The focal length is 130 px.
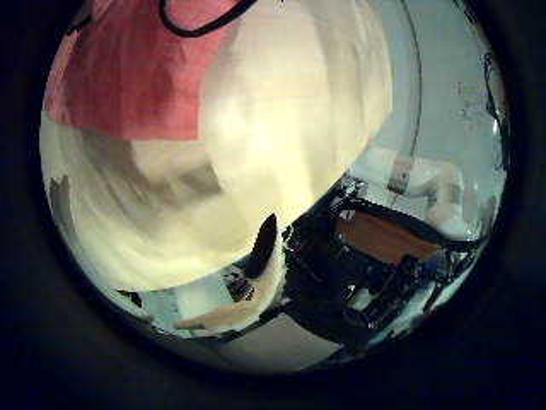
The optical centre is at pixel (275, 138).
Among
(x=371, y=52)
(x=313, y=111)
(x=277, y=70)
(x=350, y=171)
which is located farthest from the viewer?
(x=350, y=171)

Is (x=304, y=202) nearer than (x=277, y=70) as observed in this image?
No

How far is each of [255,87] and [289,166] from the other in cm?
8.3

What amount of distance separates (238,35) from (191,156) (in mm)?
92

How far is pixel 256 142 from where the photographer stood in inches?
4.11

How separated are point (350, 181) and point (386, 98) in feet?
1.01

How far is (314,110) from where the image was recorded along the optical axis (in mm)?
136

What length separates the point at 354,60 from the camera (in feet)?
0.56

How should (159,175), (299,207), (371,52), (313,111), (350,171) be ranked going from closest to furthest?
1. (159,175)
2. (313,111)
3. (299,207)
4. (371,52)
5. (350,171)

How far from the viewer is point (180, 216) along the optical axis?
0.08 m

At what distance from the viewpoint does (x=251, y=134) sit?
0.329 feet

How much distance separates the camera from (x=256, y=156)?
0.11 m

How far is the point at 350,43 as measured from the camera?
158mm

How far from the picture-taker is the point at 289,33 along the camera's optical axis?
98 millimetres

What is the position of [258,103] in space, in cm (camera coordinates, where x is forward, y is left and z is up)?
(9.8, 1.3, 2.7)

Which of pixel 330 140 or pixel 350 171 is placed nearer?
pixel 330 140

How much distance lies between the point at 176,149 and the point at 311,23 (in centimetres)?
17.4

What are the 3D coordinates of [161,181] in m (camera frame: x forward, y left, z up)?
(0.067, 0.078, -0.030)

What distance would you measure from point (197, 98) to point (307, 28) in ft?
0.42

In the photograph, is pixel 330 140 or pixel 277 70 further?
pixel 330 140

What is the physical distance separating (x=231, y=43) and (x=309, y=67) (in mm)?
80

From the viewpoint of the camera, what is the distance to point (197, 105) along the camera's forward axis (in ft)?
0.23

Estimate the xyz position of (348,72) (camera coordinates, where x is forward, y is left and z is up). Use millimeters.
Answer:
(165, -112, 99)
